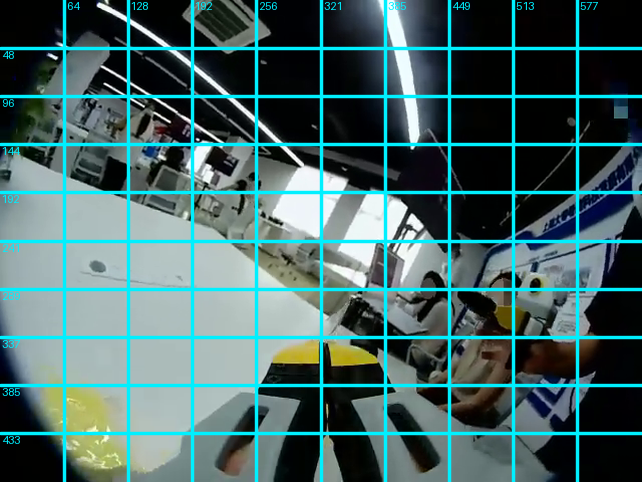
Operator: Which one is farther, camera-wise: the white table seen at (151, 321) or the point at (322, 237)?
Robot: point at (322, 237)
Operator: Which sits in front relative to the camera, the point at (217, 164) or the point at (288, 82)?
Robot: point at (288, 82)
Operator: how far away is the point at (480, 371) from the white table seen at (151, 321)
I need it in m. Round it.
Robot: 1.1
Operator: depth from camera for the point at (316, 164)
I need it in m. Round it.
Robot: 5.6
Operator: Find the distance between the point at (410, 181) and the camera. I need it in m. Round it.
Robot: 0.7
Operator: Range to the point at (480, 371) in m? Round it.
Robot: 0.6
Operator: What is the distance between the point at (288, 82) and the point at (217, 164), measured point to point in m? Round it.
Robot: 1.7
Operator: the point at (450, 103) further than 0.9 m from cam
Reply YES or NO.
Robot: YES.
